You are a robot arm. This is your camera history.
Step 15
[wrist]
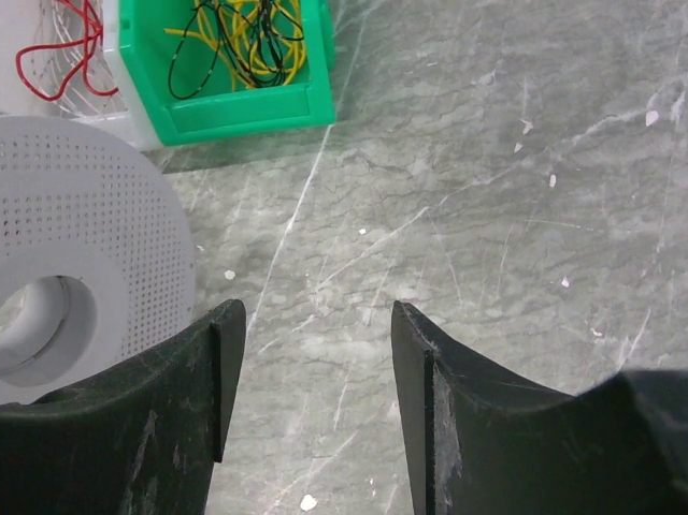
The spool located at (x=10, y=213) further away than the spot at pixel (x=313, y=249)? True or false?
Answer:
False
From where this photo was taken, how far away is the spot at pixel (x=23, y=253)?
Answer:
Looking through the camera, the spot at pixel (x=23, y=253) is about 20.3 centimetres away.
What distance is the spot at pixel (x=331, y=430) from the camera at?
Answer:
The range from the camera to the spot at pixel (x=331, y=430) is 30.6 centimetres.
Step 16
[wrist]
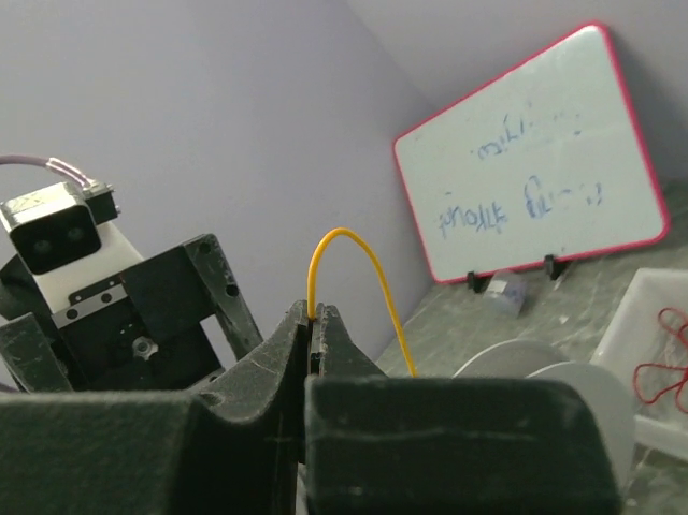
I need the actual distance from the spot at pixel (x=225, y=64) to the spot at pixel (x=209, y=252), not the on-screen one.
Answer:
The straight-line distance between the spot at pixel (x=225, y=64) and the spot at pixel (x=209, y=252) is 60.0 centimetres.
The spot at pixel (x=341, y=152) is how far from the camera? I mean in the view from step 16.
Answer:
The distance from the camera to the spot at pixel (x=341, y=152) comes out to 88.3 centimetres.
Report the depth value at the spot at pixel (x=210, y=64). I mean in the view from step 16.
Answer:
The photo places the spot at pixel (x=210, y=64) at a depth of 77.0 centimetres.
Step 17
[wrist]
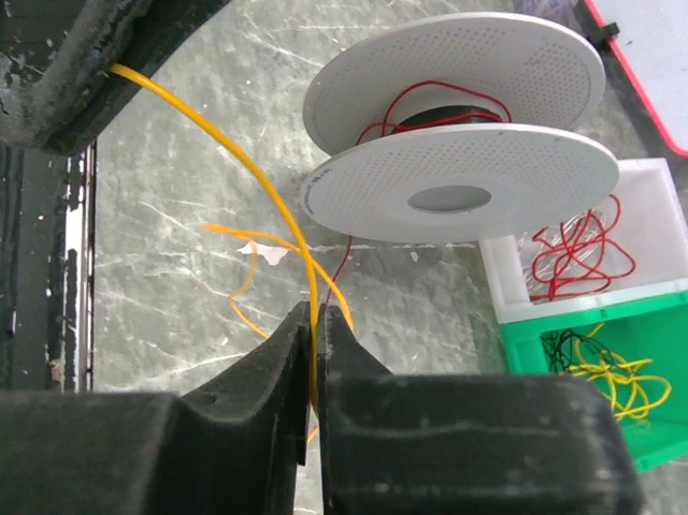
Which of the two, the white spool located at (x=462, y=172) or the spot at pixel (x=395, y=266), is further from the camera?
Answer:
Of the white spool located at (x=462, y=172) and the spot at pixel (x=395, y=266), the one sitting further away is the spot at pixel (x=395, y=266).
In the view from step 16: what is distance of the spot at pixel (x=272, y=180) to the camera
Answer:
Seen from the camera, the spot at pixel (x=272, y=180) lies at a depth of 83.1 centimetres.
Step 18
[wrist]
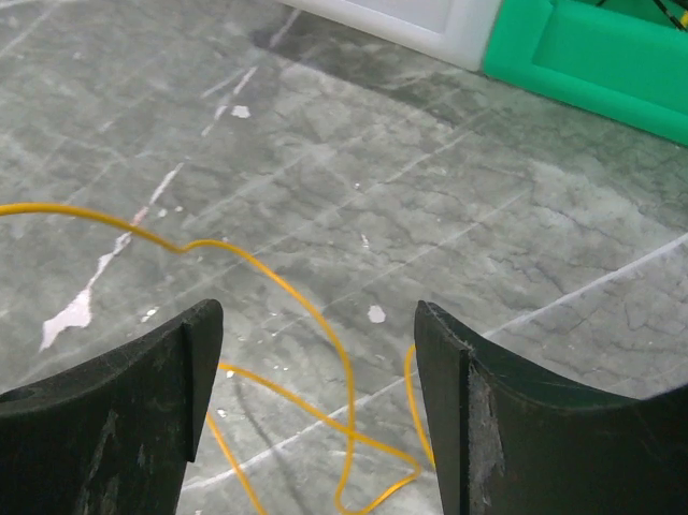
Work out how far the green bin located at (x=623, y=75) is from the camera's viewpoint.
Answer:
The depth of the green bin located at (x=623, y=75) is 14.2 centimetres.
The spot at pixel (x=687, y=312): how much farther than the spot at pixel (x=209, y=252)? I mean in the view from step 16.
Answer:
The range offset of the spot at pixel (x=687, y=312) beyond the spot at pixel (x=209, y=252) is 22.3 centimetres.
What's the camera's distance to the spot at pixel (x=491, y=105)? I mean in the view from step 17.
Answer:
The spot at pixel (x=491, y=105) is at a depth of 30.0 centimetres.
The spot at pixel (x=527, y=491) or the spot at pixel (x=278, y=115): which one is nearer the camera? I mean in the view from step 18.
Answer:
The spot at pixel (x=527, y=491) and the spot at pixel (x=278, y=115) differ in depth, and the closer of them is the spot at pixel (x=527, y=491).
